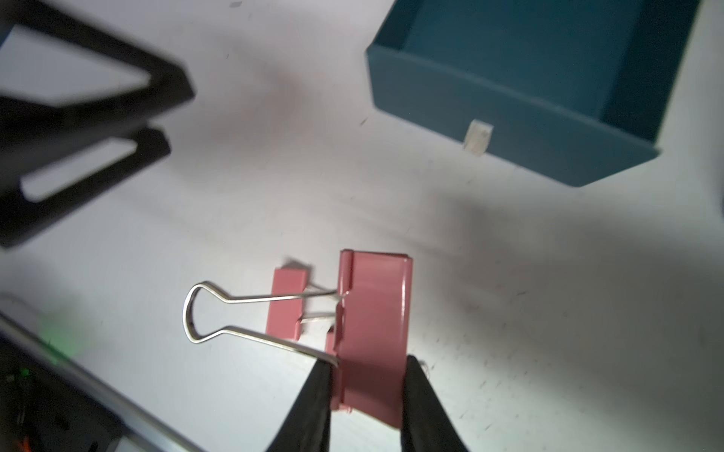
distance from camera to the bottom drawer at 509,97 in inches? 6.3 in.
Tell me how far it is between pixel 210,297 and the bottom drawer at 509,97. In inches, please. 10.5 in.
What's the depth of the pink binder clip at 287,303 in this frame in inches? 7.8 in.
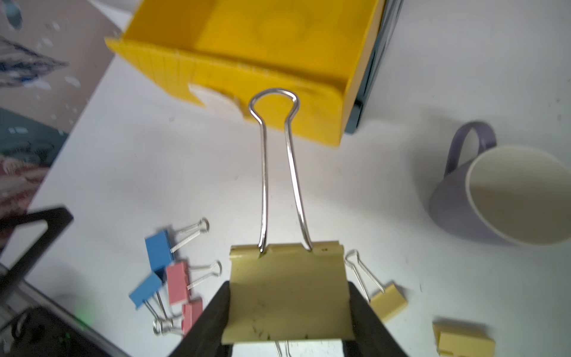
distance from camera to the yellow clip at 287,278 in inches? 3.0 in.
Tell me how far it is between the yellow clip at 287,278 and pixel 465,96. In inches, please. 14.9 in.
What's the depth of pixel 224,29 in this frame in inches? 8.4 in.
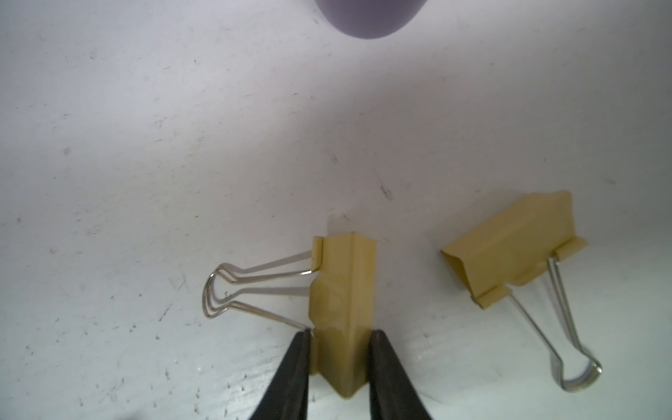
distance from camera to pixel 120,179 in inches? 4.8 in.
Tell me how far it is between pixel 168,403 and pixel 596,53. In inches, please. 10.3 in.
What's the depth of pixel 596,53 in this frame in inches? 4.6 in.
